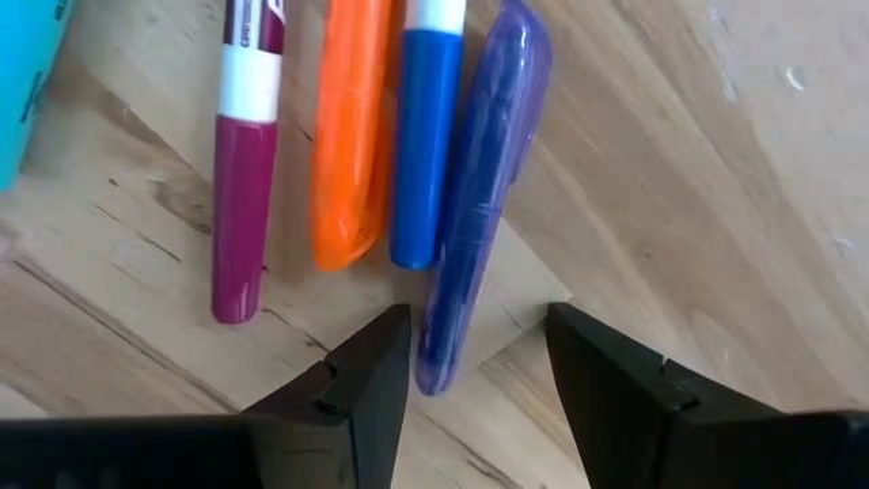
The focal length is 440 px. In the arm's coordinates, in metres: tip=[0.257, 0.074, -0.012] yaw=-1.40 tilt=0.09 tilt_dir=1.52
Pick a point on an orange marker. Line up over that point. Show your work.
Orange marker: pixel (355, 127)
Where the gripper would land: (484, 310)
Offset right in the picture ~ -0.029 m
Offset up in the picture ~ 0.047 m
Picture right, in the arm's axes = (cos(yaw), sin(yaw)) = (cos(-1.40), sin(-1.40)) = (0.170, -0.985)
Picture up, in the arm's axes = (-sin(yaw), cos(yaw)) = (0.985, 0.170)
Move = offset right * picture right + offset up * picture up = -0.029 * (0.170, -0.985) + 0.047 * (0.985, 0.170) = (0.041, 0.037) m
Goal = tip + move = (0.257, 0.074) + (0.041, 0.037) = (0.298, 0.111) m
Length of the move = sqrt(0.041**2 + 0.037**2) = 0.055 m
Lined up to begin with (within 0.02 m)? 0.055 >= 0.02, so no
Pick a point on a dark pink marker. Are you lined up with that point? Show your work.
Dark pink marker: pixel (246, 147)
Where the gripper would land: (484, 310)
Offset right in the picture ~ -0.050 m
Offset up in the picture ~ 0.043 m
Picture right, in the arm's axes = (cos(yaw), sin(yaw)) = (cos(-1.40), sin(-1.40)) = (0.170, -0.985)
Picture up, in the arm's axes = (-sin(yaw), cos(yaw)) = (0.985, 0.170)
Move = offset right * picture right + offset up * picture up = -0.050 * (0.170, -0.985) + 0.043 * (0.985, 0.170) = (0.034, 0.057) m
Goal = tip + move = (0.257, 0.074) + (0.034, 0.057) = (0.291, 0.131) m
Length of the move = sqrt(0.034**2 + 0.057**2) = 0.066 m
Lined up (within 0.02 m)? 0.066 >= 0.02, so no
